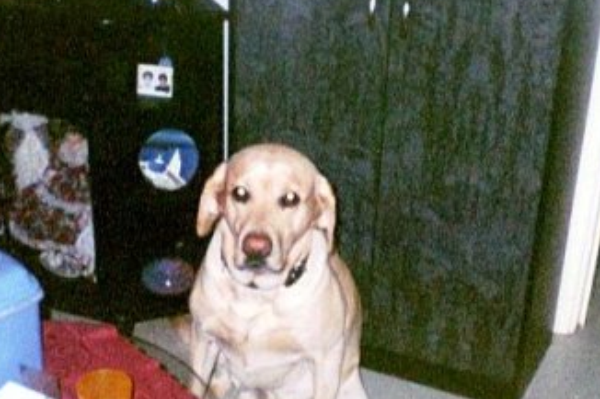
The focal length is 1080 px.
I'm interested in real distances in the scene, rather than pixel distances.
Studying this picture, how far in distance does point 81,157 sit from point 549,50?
5.07 feet

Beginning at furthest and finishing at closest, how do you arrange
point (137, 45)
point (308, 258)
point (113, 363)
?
point (137, 45)
point (308, 258)
point (113, 363)

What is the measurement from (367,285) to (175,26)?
3.15ft

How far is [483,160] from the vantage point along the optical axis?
2918 millimetres

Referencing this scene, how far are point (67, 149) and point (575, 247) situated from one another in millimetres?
1677

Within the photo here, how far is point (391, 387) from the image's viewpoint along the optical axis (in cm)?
336

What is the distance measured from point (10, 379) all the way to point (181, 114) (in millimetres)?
1502

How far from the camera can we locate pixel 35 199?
3.55m

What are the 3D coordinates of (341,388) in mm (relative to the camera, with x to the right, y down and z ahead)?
(116, 531, 3000)

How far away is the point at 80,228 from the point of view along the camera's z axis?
3.54 meters

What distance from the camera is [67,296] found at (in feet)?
11.8

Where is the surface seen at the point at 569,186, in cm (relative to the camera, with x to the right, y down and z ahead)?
(83, -4, 331)

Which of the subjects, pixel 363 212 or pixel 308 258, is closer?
pixel 308 258

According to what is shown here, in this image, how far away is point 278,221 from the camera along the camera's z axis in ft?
8.34

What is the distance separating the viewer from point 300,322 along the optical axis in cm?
264

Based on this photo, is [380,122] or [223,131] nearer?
[380,122]

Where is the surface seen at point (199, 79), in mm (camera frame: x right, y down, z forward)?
(-305, -363, 3290)

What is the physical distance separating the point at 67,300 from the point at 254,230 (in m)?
1.32

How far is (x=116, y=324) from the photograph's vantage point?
3.51 meters

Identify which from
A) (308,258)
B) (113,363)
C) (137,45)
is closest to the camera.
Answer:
(113,363)

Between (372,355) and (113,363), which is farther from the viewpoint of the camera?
(372,355)

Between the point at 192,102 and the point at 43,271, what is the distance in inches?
32.2

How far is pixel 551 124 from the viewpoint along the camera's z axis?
2.79 metres
